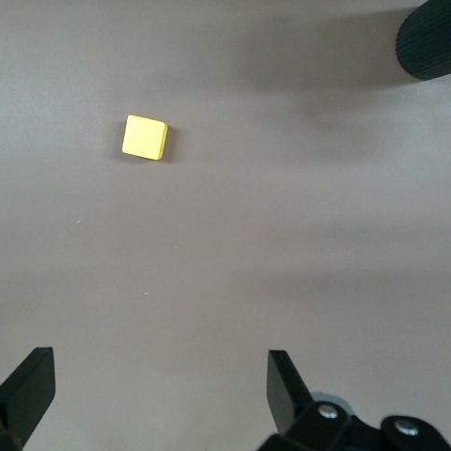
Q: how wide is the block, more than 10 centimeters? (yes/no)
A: no
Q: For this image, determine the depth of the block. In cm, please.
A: about 48.0 centimeters
